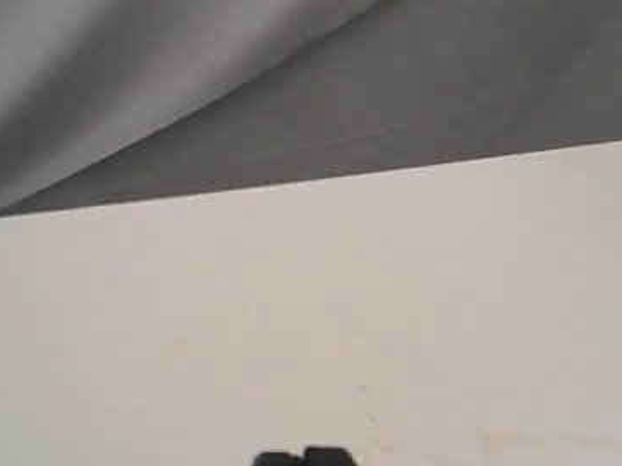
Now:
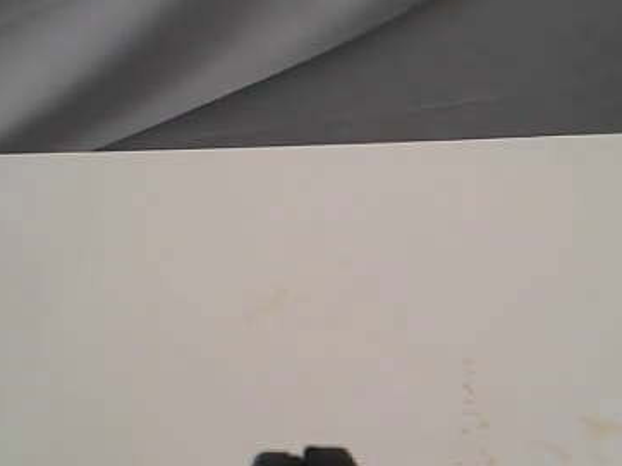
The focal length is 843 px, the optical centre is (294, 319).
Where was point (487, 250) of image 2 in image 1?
[379, 279]
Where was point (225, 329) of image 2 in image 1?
[129, 383]
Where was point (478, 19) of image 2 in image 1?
[358, 59]
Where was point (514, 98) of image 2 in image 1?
[401, 131]
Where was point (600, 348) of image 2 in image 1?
[492, 362]
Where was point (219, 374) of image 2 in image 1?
[125, 429]
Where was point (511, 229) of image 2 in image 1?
[401, 257]
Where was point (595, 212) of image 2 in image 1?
[478, 233]
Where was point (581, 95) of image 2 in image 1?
[463, 122]
